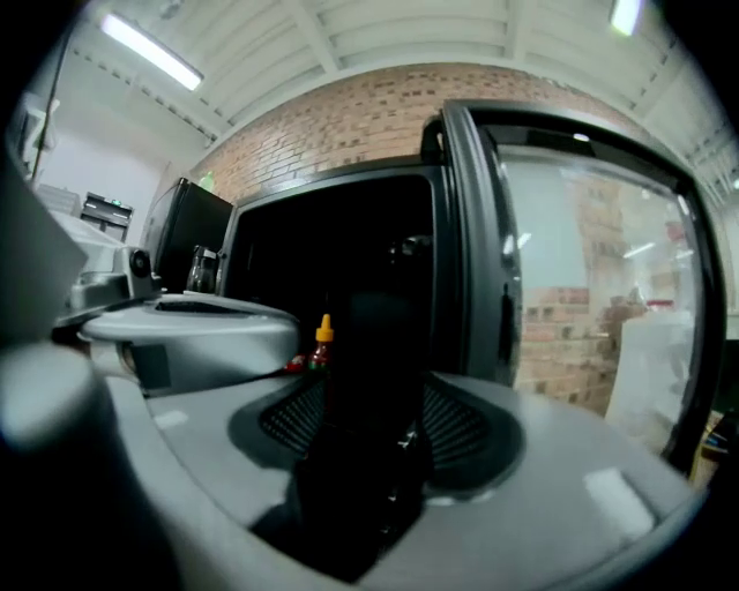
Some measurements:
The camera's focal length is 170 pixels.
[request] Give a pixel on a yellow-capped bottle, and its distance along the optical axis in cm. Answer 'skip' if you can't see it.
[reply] column 326, row 334, 29.0 centimeters
